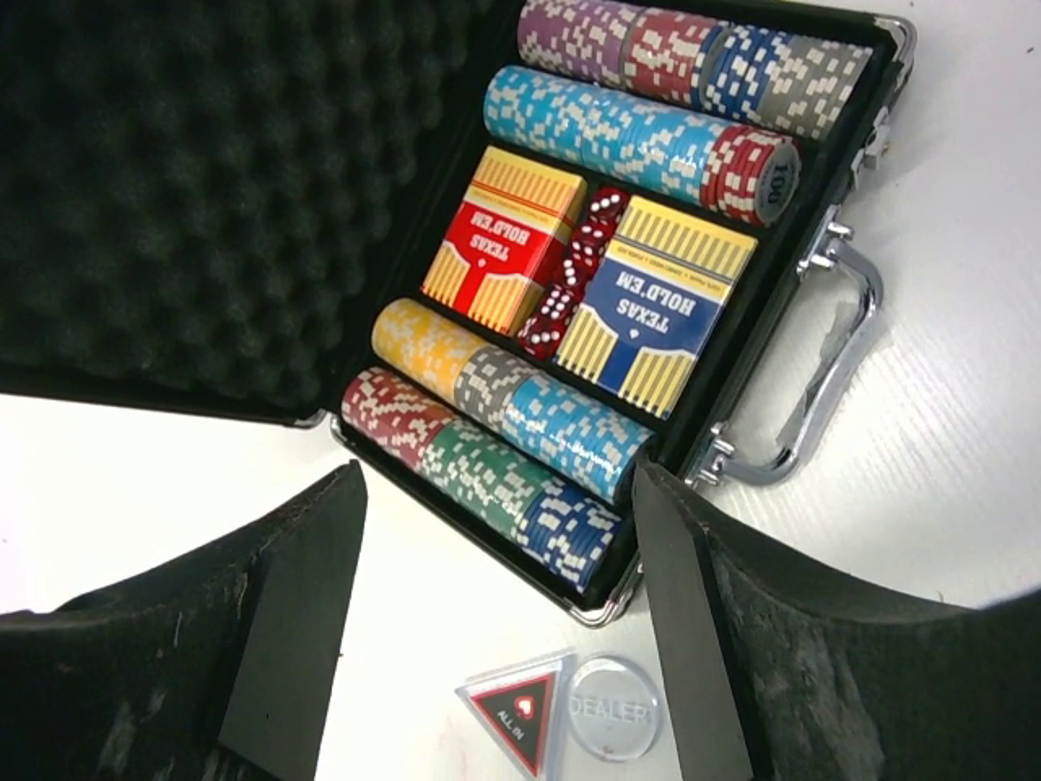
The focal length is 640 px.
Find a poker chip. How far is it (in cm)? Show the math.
Pixel: (659, 147)
Opposite edges: (629, 181), (652, 102)
Span in pixels = √((652 - 629)² + (181 - 102)²) = 82 px
True span ≈ 3.7 cm
Distance from the camera = focal length × true span / span in pixels = 640 × 3.7 / 82 = 28.9 cm
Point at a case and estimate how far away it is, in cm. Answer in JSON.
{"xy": [236, 174], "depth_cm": 29.2}
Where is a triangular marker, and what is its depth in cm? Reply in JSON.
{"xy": [511, 700], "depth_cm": 33.8}
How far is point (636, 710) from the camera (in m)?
0.313
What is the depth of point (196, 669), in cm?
7.1
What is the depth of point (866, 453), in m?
0.280
